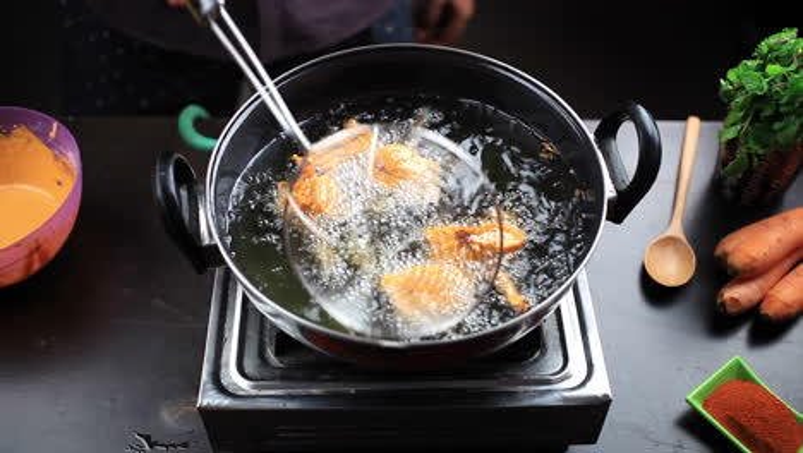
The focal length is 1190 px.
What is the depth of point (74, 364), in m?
1.111
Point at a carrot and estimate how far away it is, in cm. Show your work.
Position in the image: (736, 239)
Endpoints: (714, 256), (769, 218)
Size in the image = sqrt((769 - 714)^2 + (256 - 218)^2) = 67 px
True size ≈ 6.4 cm
Depth = focal length * true size / size in the image = 1190 * 6.4 / 67 = 113.7 cm
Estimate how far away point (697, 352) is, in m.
1.112
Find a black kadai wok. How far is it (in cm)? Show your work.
Position in the image: (460, 110)
Endpoints: (162, 206), (656, 172)
Size in the image = sqrt((656 - 162)^2 + (206 - 172)^2) = 495 px
True size ≈ 42.7 cm
Depth = focal length * true size / size in the image = 1190 * 42.7 / 495 = 102.7 cm
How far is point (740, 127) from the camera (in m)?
1.138
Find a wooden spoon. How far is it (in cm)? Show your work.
Position in the image: (673, 241)
Endpoints: (666, 285), (694, 117)
Size in the image = sqrt((694 - 666)^2 + (285 - 117)^2) = 170 px
True size ≈ 16.6 cm
Depth = focal length * true size / size in the image = 1190 * 16.6 / 170 = 116.2 cm
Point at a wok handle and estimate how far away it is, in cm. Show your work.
Position in the image: (184, 210)
Endpoints: (165, 151), (203, 271)
Size in the image = sqrt((203 - 165)^2 + (271 - 151)^2) = 126 px
True size ≈ 10.1 cm
Depth = focal length * true size / size in the image = 1190 * 10.1 / 126 = 95.4 cm
